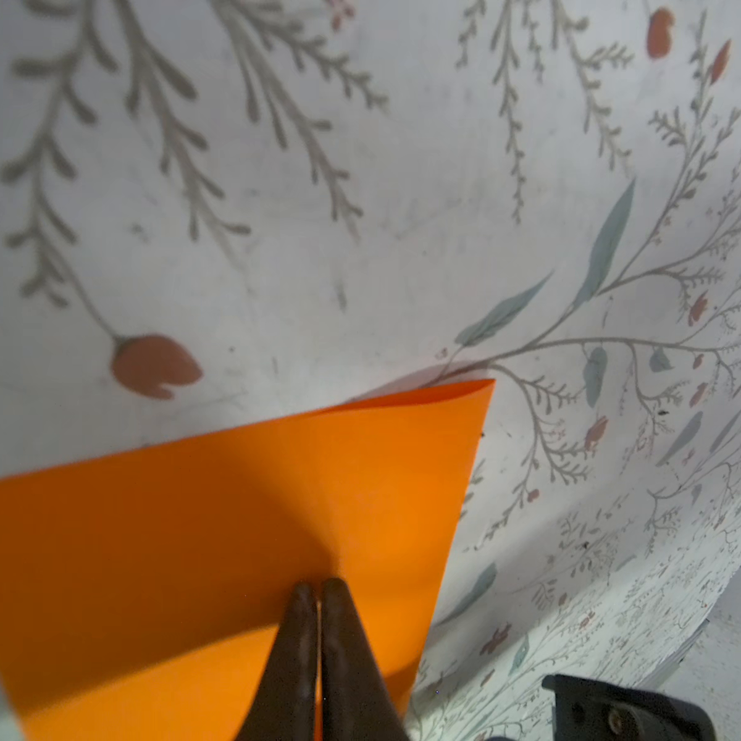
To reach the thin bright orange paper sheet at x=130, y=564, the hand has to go left.
